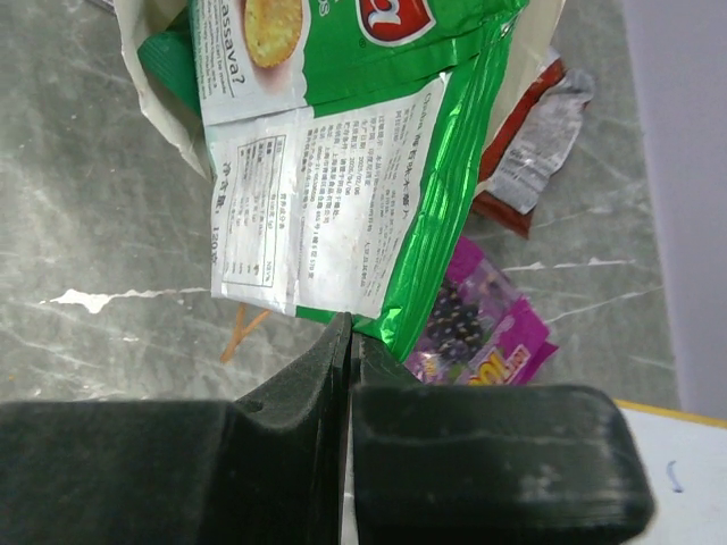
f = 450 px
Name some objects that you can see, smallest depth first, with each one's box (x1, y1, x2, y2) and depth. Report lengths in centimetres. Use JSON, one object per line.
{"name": "white paper sheet", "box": [622, 409, 727, 545], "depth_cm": 36.0}
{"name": "purple snack bag", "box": [404, 237, 555, 384], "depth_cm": 38.1}
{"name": "brown snack wrapper", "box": [471, 53, 566, 238], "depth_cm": 41.2}

